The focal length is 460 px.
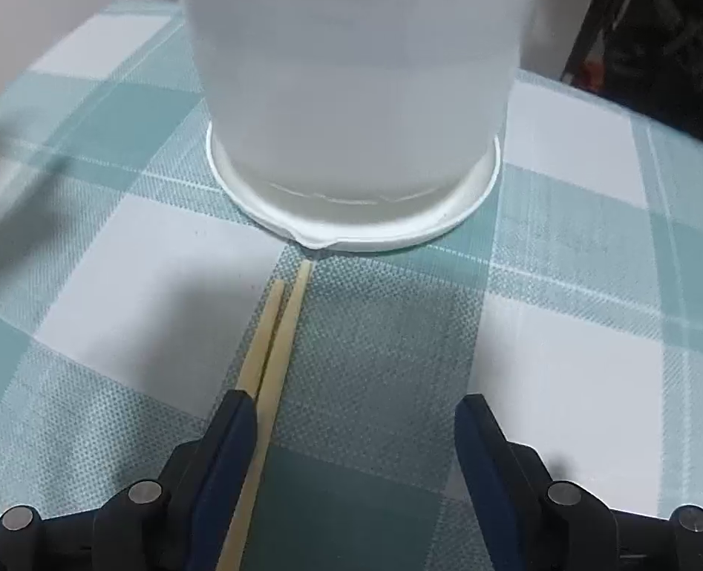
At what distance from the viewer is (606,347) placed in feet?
0.474

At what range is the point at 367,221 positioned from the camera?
0.482 ft

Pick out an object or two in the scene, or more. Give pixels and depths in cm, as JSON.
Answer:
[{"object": "white cylindrical utensil holder", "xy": [356, 67], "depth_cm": 9.5}, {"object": "teal-and-white checked tablecloth", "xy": [571, 335], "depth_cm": 14.7}]

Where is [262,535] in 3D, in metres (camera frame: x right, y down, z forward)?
(-0.025, 0.068, 0.110)

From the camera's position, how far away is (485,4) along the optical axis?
0.083 m

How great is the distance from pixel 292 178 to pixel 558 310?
102 mm

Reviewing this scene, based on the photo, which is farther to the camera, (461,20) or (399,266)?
(399,266)

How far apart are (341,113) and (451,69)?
2.9cm

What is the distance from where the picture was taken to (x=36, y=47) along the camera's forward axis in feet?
2.574

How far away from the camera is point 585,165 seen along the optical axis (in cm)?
19.3

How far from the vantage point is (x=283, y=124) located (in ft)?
0.373

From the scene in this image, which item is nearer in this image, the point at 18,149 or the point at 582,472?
the point at 582,472

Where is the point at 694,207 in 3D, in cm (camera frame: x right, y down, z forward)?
(17.7, -4.0, 18.6)

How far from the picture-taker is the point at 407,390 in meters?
0.135

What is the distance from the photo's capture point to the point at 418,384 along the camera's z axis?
0.136 meters

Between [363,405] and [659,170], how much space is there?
19.7 cm

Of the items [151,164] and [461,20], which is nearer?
[461,20]

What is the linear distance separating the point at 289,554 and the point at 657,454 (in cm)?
12.3
